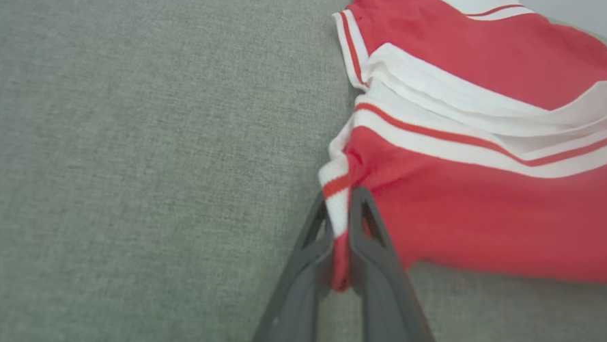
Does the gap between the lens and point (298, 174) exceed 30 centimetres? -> No
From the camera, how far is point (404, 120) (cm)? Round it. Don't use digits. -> Sixteen centimetres
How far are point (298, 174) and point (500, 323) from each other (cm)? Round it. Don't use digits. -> Eleven centimetres
